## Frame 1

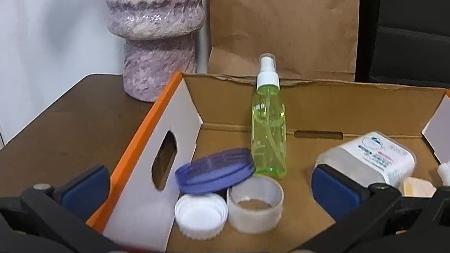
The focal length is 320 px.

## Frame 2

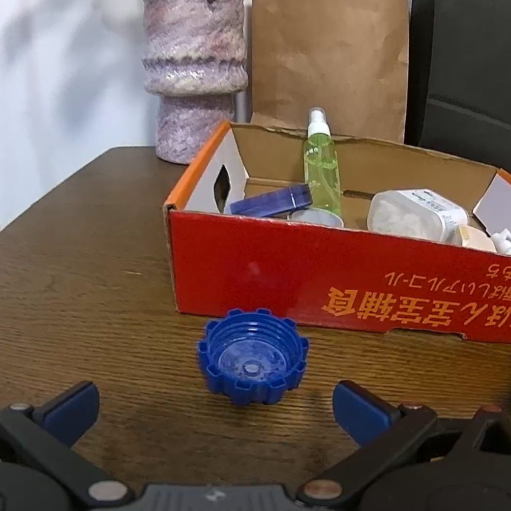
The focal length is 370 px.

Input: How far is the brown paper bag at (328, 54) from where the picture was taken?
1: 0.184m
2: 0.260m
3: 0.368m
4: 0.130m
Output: 3
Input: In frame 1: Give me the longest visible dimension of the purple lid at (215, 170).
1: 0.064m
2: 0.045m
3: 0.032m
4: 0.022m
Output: 1
